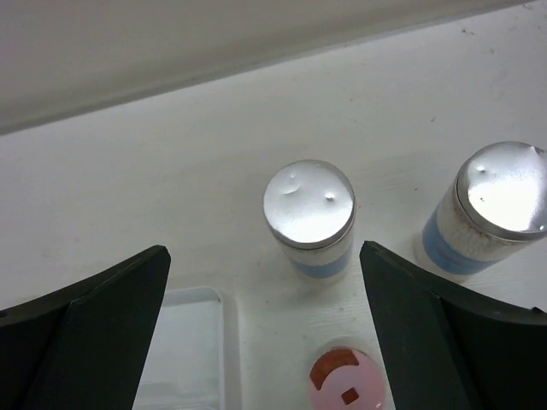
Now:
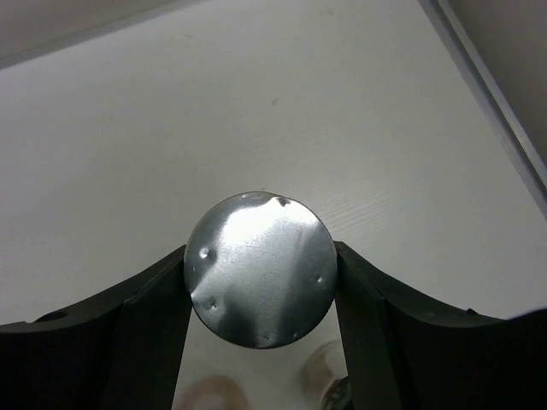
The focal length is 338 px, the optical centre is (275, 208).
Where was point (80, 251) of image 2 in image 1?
[256, 214]
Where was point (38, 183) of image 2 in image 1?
[232, 159]
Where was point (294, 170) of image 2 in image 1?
[448, 176]
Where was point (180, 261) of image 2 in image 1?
on the gripper
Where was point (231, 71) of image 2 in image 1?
[397, 91]
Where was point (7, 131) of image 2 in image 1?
[215, 120]
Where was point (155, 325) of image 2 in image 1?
on the gripper
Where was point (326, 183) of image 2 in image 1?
hidden
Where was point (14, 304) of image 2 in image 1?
[200, 244]
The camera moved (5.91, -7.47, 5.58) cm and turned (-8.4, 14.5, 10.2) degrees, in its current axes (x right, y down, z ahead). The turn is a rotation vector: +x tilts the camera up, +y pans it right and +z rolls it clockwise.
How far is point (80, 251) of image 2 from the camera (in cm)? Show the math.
Same point in image 1: (256, 214)
Lens distortion: small
Corrected for the turn = (256, 214) rotated by (8.4, -14.5, -10.2) degrees = (164, 175)
Parallax in x = 164 − 80 = 84 px
Pixels from centre = 164 − 275 = -111 px
Depth = (focal length × move right − pixels from centre × move ahead) / parallax = (338 × 5.91 − (-111) × 5.58) / 84 = (1997.58 − (-619.38)) / 84 = 2616.96 / 84 = 31.2 cm
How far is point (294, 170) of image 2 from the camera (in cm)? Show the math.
Same point in image 1: (448, 176)
Lens distortion: small
Corrected for the turn = (448, 176) rotated by (8.4, -14.5, -10.2) degrees = (342, 109)
Parallax in y = 109 − 170 = -61 px
Pixels from centre = 109 − 208 = -99 px
Depth = (focal length × move down − pixels from centre × move ahead) / parallax = (338 × (-7.47) − (-99) × 5.58) / (-61) = (-2524.86 − (-552.42)) / (-61) = -1972.44 / (-61) = 32.3 cm
